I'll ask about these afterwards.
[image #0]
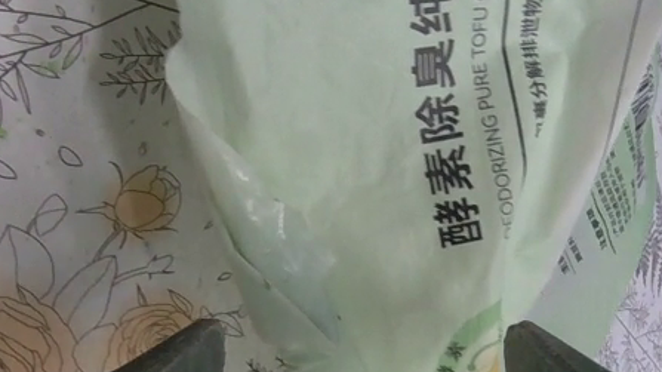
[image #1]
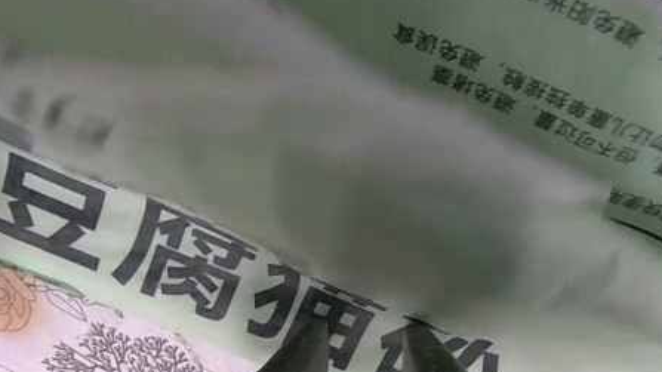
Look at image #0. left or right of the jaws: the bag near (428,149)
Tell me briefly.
It's right for the bag near (428,149).
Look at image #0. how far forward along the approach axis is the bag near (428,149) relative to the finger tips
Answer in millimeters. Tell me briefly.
Roughly 42 millimetres ahead of the tips.
